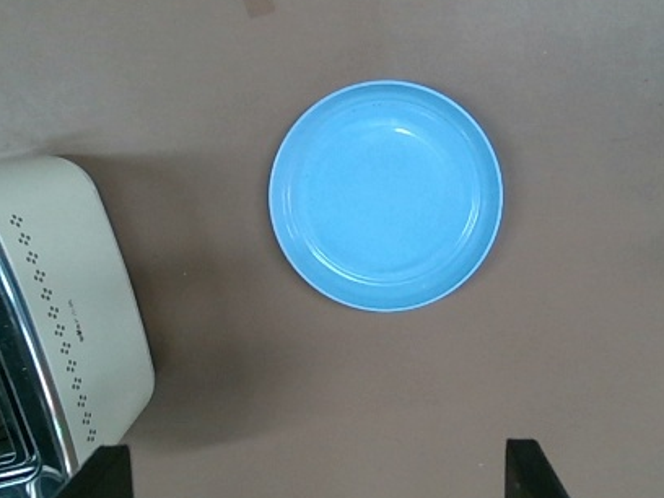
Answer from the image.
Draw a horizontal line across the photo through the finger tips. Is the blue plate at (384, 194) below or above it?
above

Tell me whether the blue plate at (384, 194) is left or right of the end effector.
right

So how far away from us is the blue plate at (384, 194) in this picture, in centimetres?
55.2

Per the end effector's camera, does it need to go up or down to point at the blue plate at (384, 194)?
up

